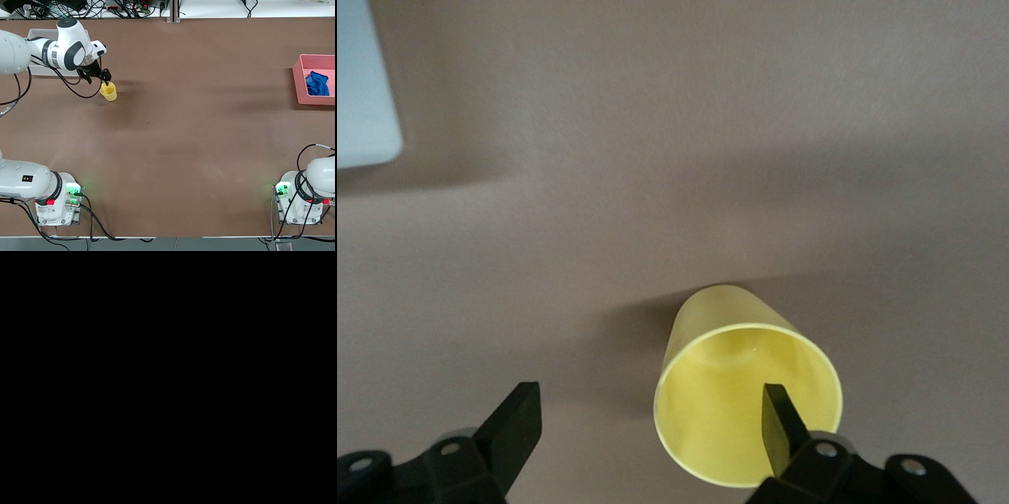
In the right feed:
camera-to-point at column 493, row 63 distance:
20.4 centimetres
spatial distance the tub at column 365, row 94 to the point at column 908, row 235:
30.1 centimetres
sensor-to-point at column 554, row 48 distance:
20.4 centimetres
